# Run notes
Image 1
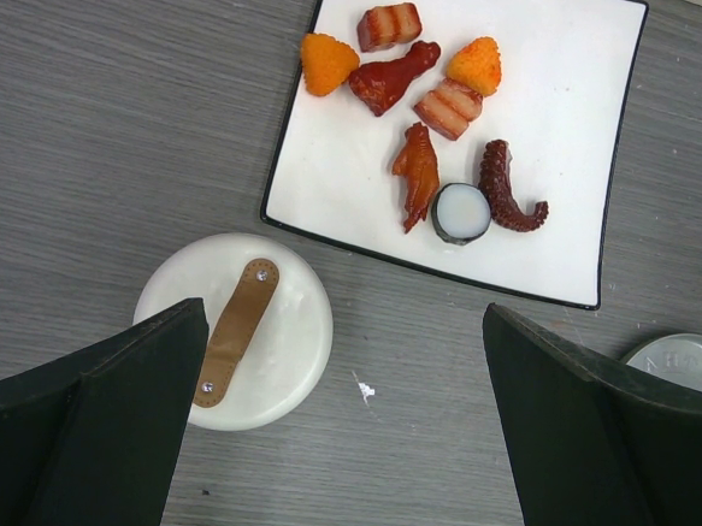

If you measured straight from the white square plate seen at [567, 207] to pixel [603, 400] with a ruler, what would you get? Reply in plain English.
The 3D distance between the white square plate seen at [567, 207] and pixel [603, 400] comes to 0.251m.

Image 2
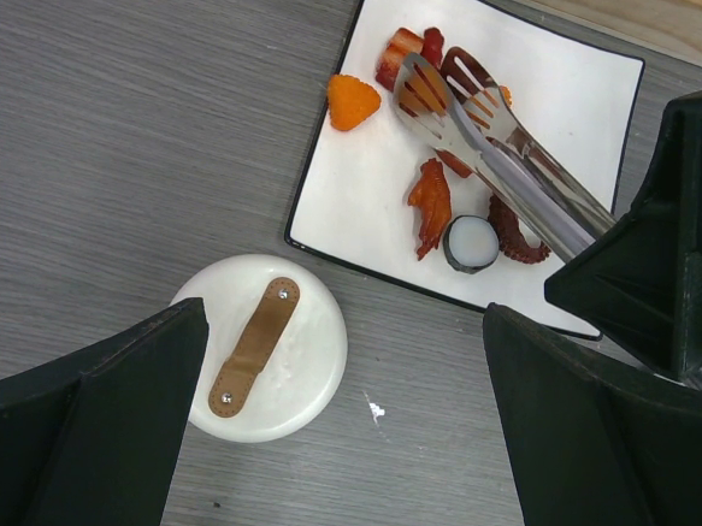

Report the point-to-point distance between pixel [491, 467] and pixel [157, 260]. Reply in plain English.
The straight-line distance between pixel [491, 467] and pixel [157, 260] is 0.248m.

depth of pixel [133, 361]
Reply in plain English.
By my estimate, pixel [133, 361] is 0.098m from the camera.

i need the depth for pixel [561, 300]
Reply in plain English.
Relative to the camera, pixel [561, 300] sits at a depth of 0.227m.

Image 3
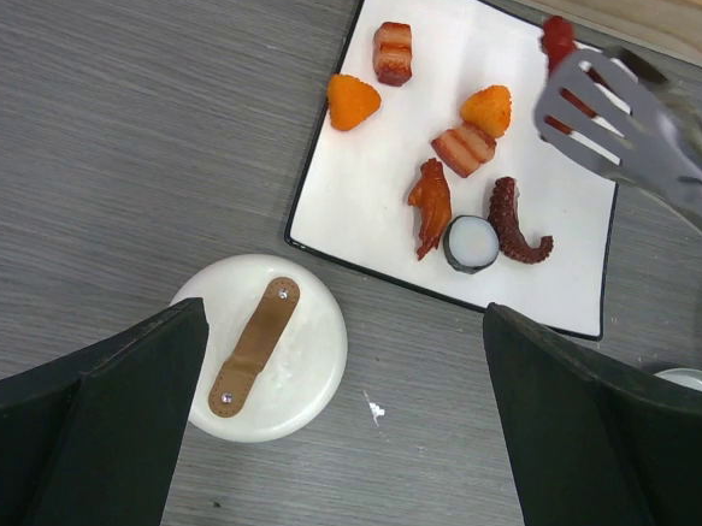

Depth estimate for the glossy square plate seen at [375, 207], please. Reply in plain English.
By my estimate, the glossy square plate seen at [375, 207] is 0.298m from the camera.

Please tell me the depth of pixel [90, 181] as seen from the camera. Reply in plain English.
Pixel [90, 181] sits 0.279m from the camera.

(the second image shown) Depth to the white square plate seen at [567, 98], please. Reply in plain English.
The range from the camera to the white square plate seen at [567, 98] is 0.339m.

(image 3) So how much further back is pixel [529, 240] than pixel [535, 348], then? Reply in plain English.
Subtracting the depth of pixel [535, 348] from that of pixel [529, 240] gives 0.210m.

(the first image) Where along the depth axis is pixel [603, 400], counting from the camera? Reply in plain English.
From the lens, pixel [603, 400] is about 0.080m away.

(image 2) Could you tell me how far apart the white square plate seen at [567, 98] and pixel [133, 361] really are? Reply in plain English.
Between the white square plate seen at [567, 98] and pixel [133, 361], the distance is 0.345m.

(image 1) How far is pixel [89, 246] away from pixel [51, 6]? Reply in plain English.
In the real scene, pixel [89, 246] and pixel [51, 6] are separated by 0.138m, point to point.

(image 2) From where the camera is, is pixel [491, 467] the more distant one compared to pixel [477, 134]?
Yes

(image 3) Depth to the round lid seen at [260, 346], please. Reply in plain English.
The z-distance from the camera to the round lid seen at [260, 346] is 0.244m.

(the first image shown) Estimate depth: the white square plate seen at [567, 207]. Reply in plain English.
The white square plate seen at [567, 207] is at a depth of 0.303m.

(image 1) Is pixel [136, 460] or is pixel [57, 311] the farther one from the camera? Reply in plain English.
Out of pixel [136, 460] and pixel [57, 311], the one further from the camera is pixel [57, 311].

